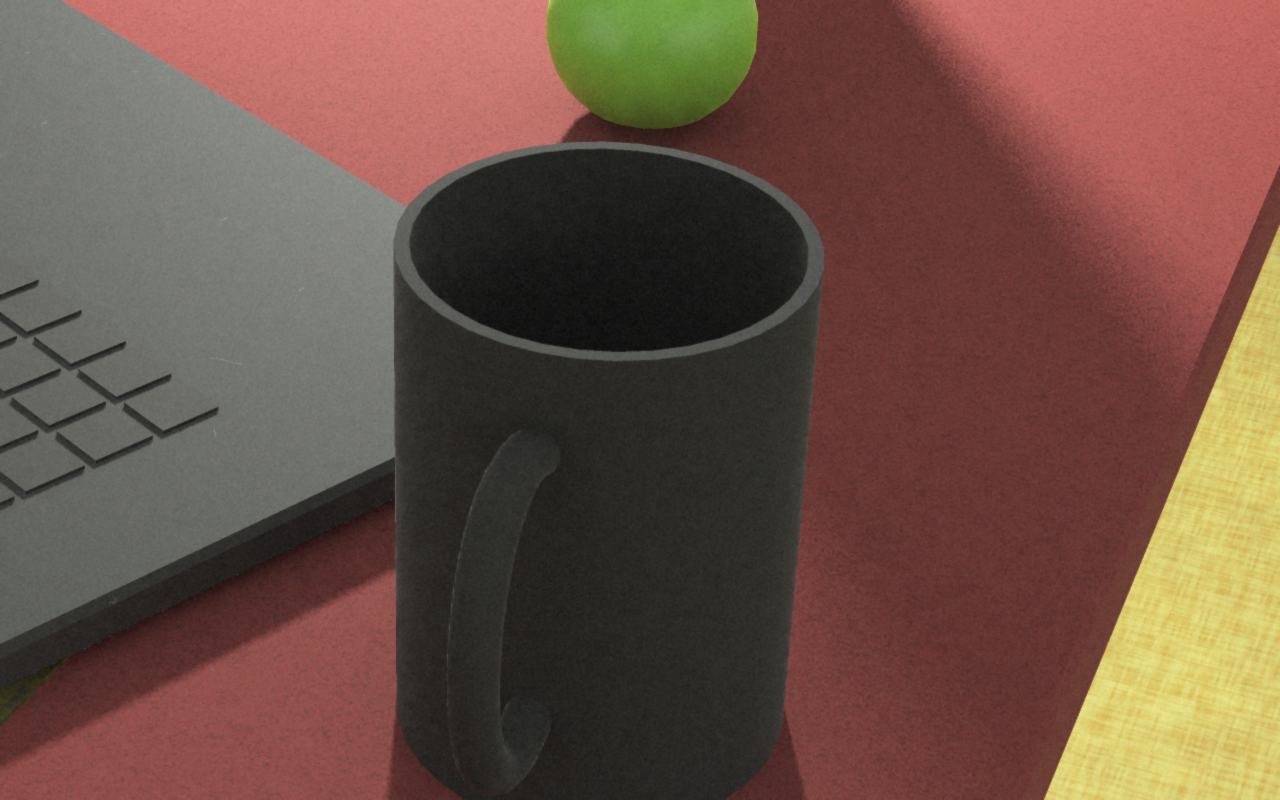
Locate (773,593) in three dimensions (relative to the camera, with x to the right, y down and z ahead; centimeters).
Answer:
(2.7, 3.9, 57.0)

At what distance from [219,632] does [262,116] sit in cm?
24.3

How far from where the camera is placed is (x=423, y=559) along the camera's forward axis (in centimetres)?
56.4

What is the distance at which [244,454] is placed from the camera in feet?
2.175

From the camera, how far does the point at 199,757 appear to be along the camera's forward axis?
0.593m

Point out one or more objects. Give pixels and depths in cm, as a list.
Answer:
- mug [599, 470]: 52.9 cm

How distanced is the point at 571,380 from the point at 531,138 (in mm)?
315

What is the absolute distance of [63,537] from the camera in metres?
0.633

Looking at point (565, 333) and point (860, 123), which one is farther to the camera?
point (860, 123)

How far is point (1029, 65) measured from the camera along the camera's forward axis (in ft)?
2.882

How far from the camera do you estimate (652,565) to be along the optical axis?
54.3 cm

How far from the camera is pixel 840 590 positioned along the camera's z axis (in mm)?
650

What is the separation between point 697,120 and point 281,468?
0.716ft

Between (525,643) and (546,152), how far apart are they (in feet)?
0.333

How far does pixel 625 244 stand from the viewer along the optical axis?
0.595 m

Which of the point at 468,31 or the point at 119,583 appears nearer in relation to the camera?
the point at 119,583

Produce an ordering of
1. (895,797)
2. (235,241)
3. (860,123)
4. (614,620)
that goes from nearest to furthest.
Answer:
(614,620), (895,797), (235,241), (860,123)

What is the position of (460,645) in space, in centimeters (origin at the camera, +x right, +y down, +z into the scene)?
(-3.2, 4.4, 51.2)
